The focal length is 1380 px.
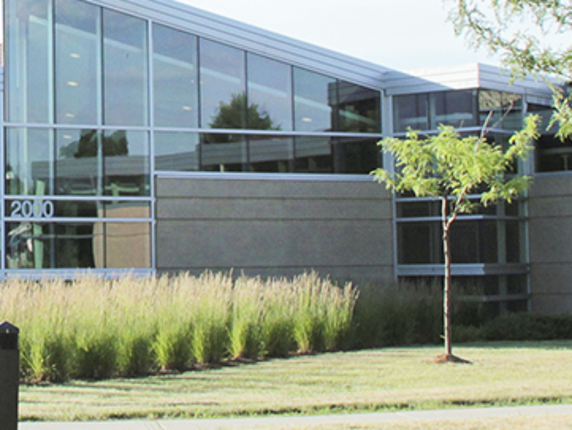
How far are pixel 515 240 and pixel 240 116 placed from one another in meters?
5.40

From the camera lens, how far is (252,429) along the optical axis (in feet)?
31.4

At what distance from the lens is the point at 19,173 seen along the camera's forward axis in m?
19.8

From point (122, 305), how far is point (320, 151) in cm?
852

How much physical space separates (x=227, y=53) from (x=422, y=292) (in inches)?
182

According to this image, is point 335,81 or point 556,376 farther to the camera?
point 335,81

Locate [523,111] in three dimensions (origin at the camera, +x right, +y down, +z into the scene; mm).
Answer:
(3671, -1659, 24085)

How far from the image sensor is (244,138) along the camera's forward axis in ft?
71.6

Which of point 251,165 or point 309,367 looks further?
point 251,165

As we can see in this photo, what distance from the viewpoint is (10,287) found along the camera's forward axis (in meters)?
14.9

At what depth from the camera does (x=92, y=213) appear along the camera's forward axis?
20.3 meters

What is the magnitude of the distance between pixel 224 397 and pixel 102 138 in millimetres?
9177

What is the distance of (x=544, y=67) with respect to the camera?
11.1 meters

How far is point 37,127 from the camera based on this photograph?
65.2ft

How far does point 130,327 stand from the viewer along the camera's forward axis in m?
14.4

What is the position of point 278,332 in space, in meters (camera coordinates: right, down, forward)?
(-0.13, 1.41, 17.15)

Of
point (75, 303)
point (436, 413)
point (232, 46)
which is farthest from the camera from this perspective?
point (232, 46)

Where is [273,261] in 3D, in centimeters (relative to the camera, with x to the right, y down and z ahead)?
(-24, 71, 2191)

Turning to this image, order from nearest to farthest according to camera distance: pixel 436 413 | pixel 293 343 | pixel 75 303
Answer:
pixel 436 413
pixel 75 303
pixel 293 343

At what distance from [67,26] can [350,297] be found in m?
5.64

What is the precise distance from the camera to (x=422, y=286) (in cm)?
2217

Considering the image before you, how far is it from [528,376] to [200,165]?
7.97 m

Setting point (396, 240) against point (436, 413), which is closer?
point (436, 413)
